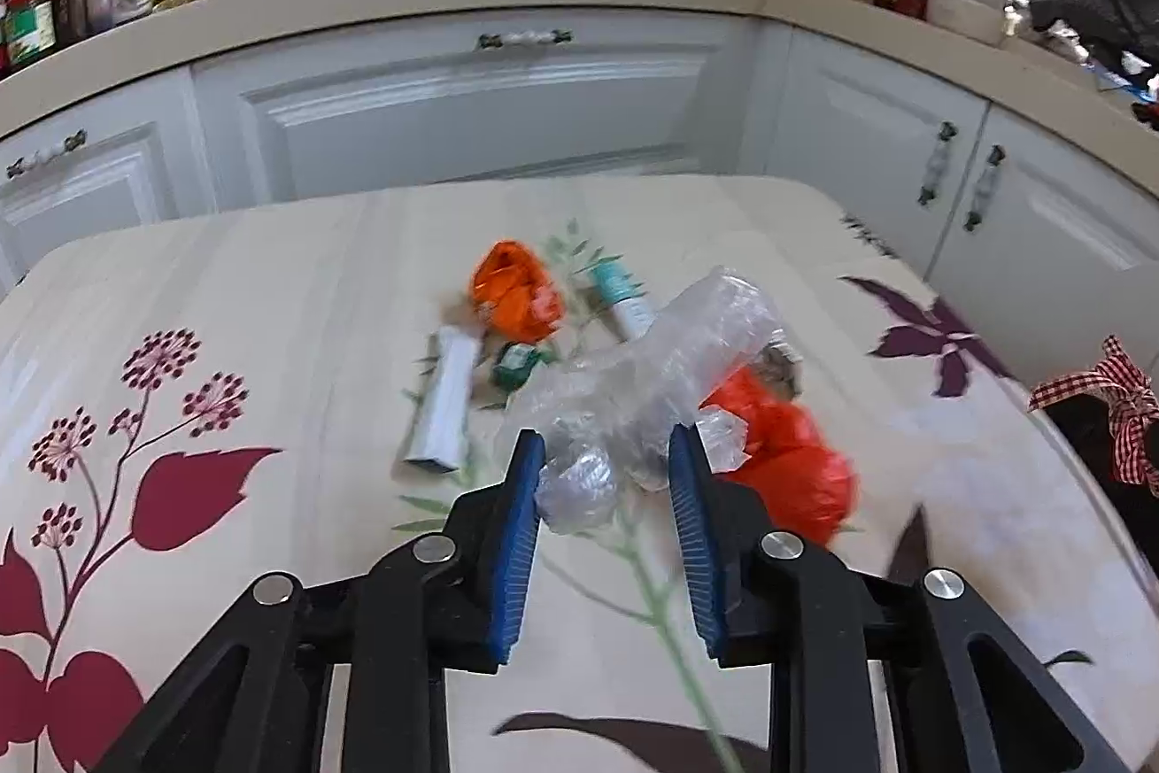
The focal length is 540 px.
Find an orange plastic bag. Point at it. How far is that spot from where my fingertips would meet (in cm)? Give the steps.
Where the fingertips would meet: pixel (605, 452), depth ≈ 13.1 cm
Orange plastic bag: pixel (517, 301), depth ≈ 26.1 cm
Forward = object depth - fingertip depth = 26.1 - 13.1 = 13.0 cm
Right of the fingertips ≈ -4.3 cm
Down from the fingertips ≈ -3.9 cm
Total distance = √(forward² + right² + down²) = √(13.0² + (-4.3)² + (-3.9)²) = 14.2 cm
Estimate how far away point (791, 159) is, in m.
0.82
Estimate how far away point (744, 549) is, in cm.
7.8
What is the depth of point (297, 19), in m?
0.43
